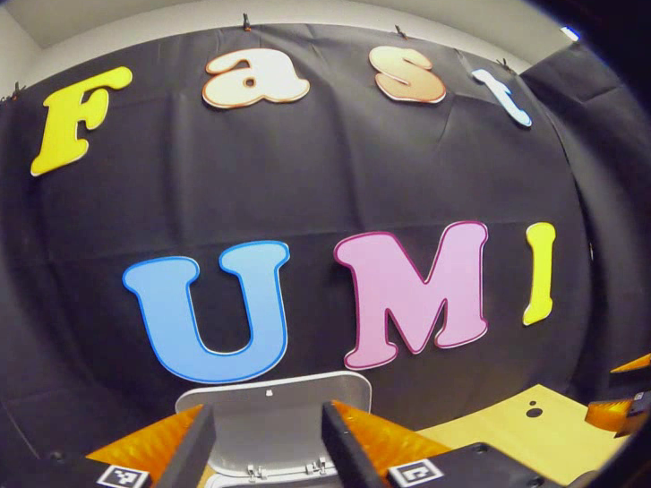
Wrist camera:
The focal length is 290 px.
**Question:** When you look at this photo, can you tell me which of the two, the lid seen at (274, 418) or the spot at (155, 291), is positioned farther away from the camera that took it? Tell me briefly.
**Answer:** The spot at (155, 291) is more distant.

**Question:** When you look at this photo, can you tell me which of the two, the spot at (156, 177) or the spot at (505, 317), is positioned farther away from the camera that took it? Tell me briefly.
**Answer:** The spot at (505, 317) is more distant.

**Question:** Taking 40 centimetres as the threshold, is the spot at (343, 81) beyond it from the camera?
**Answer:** Yes.

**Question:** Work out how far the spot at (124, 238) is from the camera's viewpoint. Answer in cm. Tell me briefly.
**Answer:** Looks like 46.3 centimetres.

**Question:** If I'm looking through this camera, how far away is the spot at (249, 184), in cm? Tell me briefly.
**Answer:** Estimated at 52.2 centimetres.

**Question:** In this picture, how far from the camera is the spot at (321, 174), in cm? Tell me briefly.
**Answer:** It's 54.9 centimetres away.

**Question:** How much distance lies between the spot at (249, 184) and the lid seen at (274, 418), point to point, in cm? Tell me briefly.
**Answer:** Best guess: 44.8 centimetres.

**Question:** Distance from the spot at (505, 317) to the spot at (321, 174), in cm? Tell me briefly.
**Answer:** I get 60.4 centimetres.

